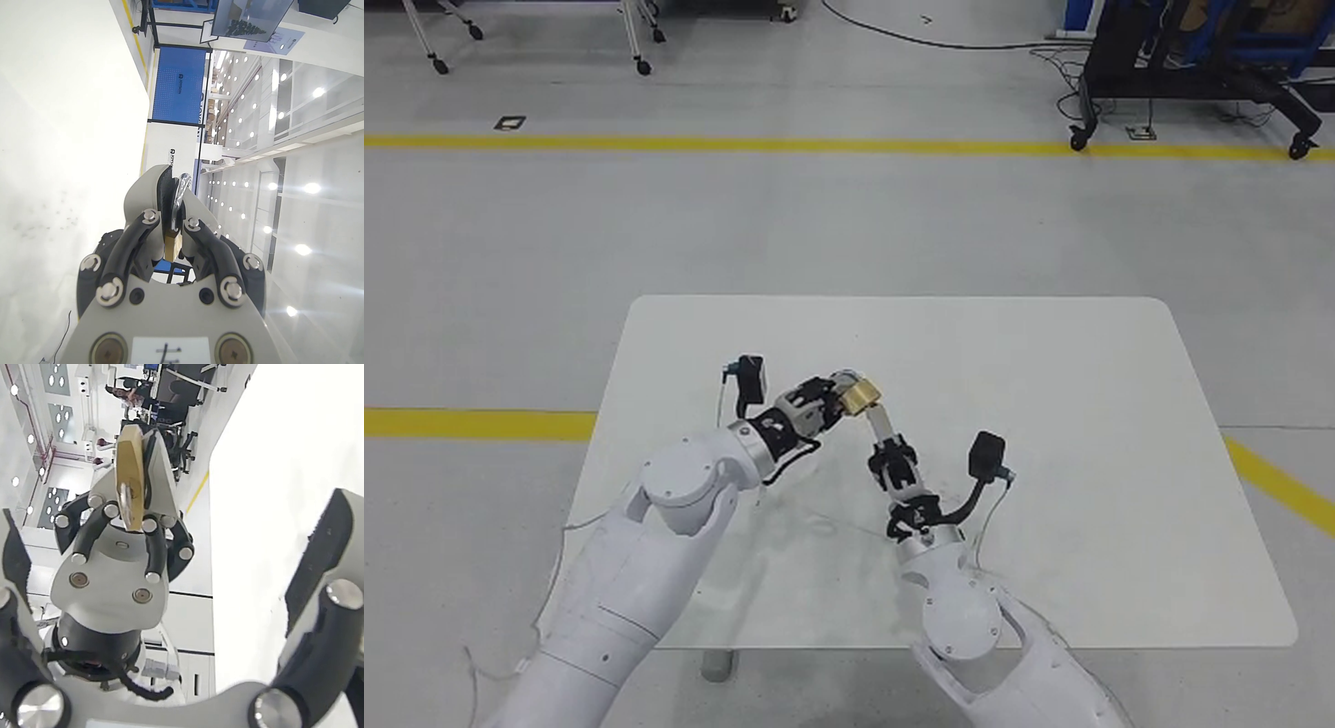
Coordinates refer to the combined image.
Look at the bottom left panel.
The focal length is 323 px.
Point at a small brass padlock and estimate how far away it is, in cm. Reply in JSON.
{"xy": [130, 472], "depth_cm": 15.6}
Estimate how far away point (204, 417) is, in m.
3.992
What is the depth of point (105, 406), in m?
5.421
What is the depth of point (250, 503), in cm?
43.1
